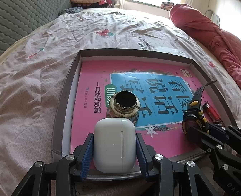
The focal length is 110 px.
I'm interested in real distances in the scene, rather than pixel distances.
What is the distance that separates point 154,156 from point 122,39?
362 millimetres

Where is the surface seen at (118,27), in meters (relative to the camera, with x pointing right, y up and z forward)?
(-0.004, 0.316, 0.423)

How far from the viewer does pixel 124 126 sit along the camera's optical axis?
0.106 metres

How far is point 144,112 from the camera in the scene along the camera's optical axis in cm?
15.5

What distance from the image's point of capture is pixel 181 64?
0.855ft

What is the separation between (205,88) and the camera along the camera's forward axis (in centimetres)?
21.4

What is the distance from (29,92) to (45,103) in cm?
4.4

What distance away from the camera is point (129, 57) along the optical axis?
0.238 meters

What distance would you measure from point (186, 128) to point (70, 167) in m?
0.139

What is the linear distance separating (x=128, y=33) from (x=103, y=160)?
443 millimetres

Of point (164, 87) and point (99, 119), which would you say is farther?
point (164, 87)

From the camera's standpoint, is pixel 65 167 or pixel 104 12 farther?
pixel 104 12

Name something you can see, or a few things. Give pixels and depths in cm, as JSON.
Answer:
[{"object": "earbud case", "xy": [114, 144], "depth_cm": 9.7}]

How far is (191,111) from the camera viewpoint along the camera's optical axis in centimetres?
12.3

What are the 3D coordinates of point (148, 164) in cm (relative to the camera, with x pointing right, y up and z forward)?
(2.1, -4.8, 6.8)

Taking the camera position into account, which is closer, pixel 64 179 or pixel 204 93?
pixel 64 179

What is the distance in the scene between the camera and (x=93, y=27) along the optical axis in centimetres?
40.1

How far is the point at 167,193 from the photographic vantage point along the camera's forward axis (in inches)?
1.54
